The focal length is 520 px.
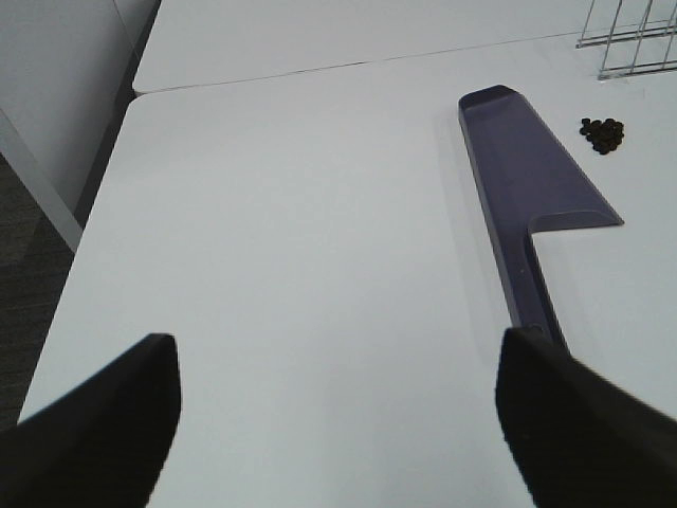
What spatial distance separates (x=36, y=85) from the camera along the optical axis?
0.562 m

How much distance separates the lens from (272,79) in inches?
26.73

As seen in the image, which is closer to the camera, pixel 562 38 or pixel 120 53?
pixel 562 38

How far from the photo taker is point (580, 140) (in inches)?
21.25

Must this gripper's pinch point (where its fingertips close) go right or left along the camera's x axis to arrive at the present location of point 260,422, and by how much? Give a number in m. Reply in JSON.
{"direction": "left", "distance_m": 0.054}

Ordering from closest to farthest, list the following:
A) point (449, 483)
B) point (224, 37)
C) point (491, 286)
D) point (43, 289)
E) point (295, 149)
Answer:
point (449, 483)
point (491, 286)
point (295, 149)
point (224, 37)
point (43, 289)

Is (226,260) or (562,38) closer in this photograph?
(226,260)

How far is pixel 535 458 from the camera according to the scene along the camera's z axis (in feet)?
0.339

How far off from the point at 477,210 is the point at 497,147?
0.095 metres

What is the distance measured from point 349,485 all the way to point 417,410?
0.221 ft

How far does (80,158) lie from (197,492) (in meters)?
0.443

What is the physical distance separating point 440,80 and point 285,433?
45.1 cm

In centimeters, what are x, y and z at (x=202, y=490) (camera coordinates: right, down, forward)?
(-8.9, 17.1, 34.8)

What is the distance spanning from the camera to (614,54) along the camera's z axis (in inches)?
25.10

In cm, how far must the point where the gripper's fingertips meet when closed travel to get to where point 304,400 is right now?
27.7

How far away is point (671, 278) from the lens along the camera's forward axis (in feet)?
1.362

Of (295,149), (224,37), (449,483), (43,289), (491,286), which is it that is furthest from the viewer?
(43,289)

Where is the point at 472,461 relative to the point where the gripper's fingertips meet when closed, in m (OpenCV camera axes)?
(0.087, 0.116, 0.216)

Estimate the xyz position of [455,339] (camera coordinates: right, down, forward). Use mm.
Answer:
(91, 83, 400)

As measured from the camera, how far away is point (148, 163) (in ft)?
1.933

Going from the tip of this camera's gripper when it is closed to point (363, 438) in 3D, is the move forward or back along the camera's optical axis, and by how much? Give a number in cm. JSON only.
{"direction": "forward", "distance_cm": 23.6}

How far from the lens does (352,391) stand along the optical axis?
1.250 feet

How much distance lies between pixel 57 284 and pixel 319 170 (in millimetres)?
1323

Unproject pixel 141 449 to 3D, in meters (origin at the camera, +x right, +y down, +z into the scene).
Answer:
(-0.037, 0.041, 0.099)

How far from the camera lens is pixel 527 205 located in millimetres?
486

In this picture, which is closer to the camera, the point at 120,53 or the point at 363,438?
the point at 363,438

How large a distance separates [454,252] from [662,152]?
0.242 metres
